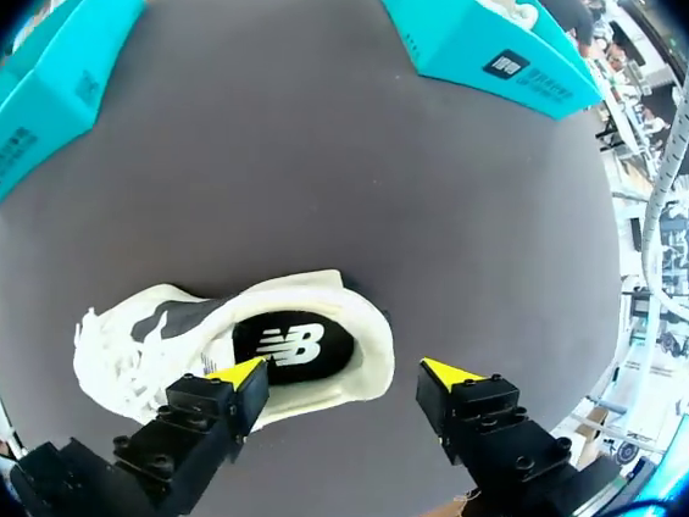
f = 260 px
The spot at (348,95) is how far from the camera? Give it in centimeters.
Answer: 23.3 centimetres.
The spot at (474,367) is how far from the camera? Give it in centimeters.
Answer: 25.9 centimetres.
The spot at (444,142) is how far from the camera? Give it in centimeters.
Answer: 25.7 centimetres.
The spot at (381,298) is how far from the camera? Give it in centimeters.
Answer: 23.4 centimetres.
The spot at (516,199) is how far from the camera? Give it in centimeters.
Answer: 28.1 centimetres.
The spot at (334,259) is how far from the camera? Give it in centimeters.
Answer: 22.6 centimetres.
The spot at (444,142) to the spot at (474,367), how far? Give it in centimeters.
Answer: 26.6 centimetres.
